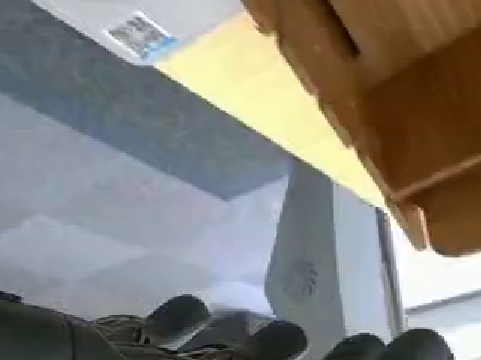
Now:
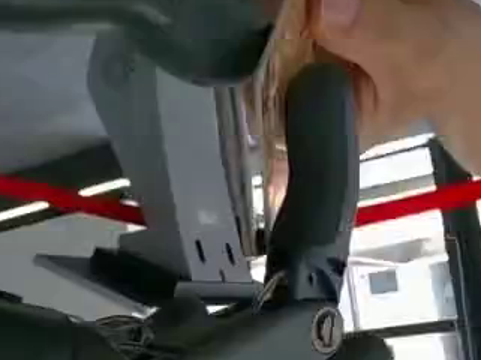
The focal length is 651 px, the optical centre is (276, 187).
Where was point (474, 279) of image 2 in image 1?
out of view
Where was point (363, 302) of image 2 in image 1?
out of view
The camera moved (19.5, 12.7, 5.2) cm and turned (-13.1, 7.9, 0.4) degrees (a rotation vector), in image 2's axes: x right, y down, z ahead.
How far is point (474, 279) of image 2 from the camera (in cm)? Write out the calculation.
Match in image 1: out of view, so can't triangulate
Depth ≈ 365.0 cm
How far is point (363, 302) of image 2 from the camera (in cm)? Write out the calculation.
Match in image 1: out of view, so can't triangulate
Depth ≈ 417.0 cm
